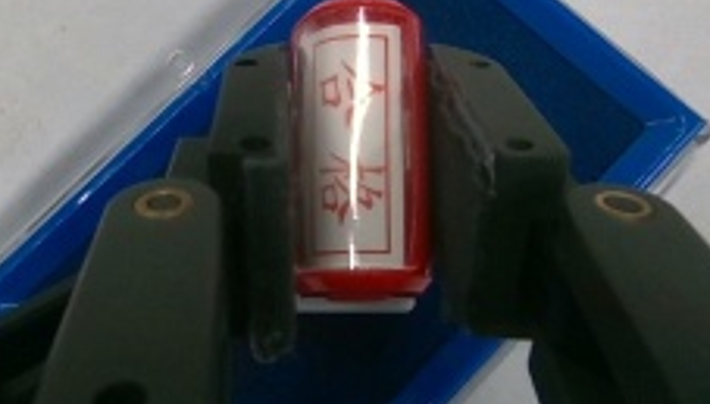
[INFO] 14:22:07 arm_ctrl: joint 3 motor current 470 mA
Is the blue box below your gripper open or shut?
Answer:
Open
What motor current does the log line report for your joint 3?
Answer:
470 mA
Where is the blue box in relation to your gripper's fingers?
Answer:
The blue box is beneath the gripper's fingers.
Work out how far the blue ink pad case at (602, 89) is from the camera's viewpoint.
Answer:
0.143 m
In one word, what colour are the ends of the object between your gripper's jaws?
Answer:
Red
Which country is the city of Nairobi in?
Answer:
Kenya
